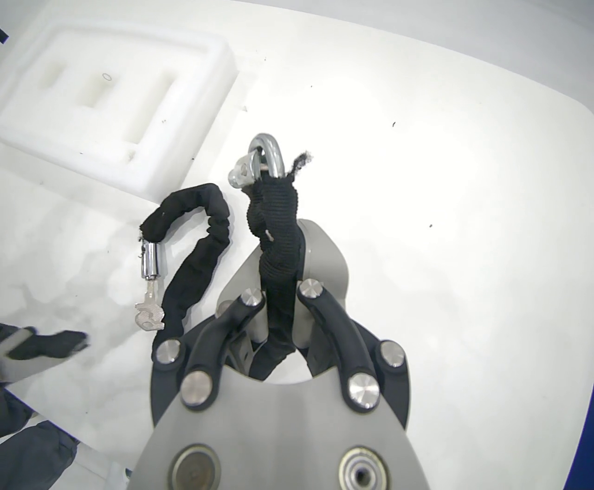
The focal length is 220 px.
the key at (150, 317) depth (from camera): 0.214 m
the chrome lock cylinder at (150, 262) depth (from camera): 0.232 m
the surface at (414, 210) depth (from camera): 0.239 m
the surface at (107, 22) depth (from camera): 0.265 m
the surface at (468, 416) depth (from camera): 0.197 m
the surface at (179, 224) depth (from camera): 0.248 m
